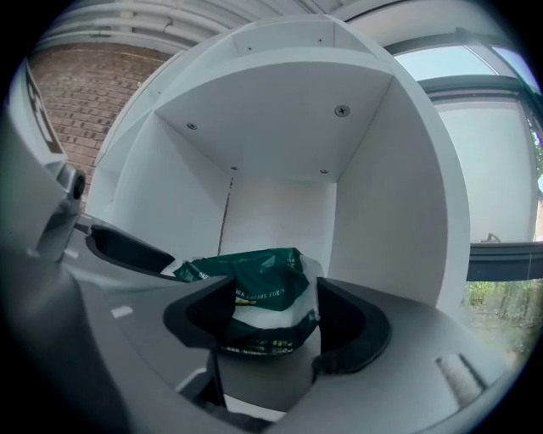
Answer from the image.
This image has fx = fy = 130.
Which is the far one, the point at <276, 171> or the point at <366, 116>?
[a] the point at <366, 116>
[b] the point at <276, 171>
b
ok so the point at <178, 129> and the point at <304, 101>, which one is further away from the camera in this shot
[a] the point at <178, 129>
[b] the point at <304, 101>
a
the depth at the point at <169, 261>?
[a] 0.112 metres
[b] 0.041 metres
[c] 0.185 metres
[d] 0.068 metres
a
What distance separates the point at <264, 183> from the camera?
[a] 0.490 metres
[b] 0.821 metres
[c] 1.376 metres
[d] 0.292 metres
d
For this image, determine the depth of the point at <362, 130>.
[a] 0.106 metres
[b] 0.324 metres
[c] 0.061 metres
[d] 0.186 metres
a
